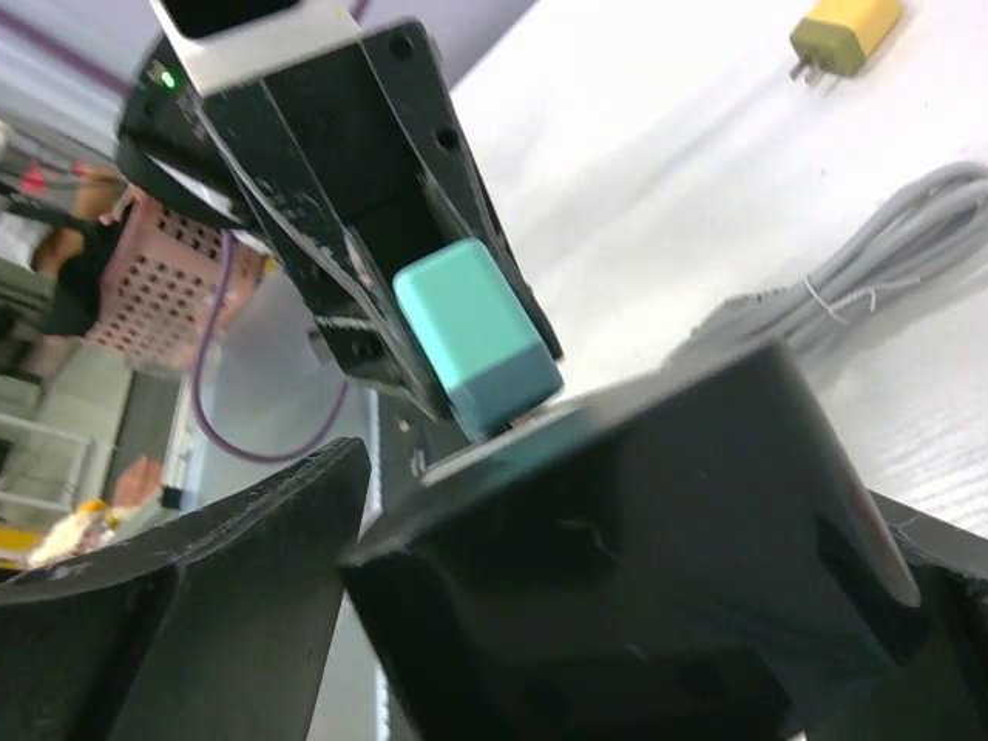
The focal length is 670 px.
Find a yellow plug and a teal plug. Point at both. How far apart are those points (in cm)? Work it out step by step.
Yellow plug: at (837, 37), depth ≈ 37.1 cm
Teal plug: at (473, 328), depth ≈ 16.2 cm
Gap across the image ≈ 25.0 cm
Depth gap = 37.1 − 16.2 = 20.9 cm
Straight-line distance = √(gap across the image² + depth gap²) = √(25.0² + 20.9²) = 32.6 cm
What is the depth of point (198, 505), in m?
0.780
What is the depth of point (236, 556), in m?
0.090
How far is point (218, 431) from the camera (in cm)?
82.7
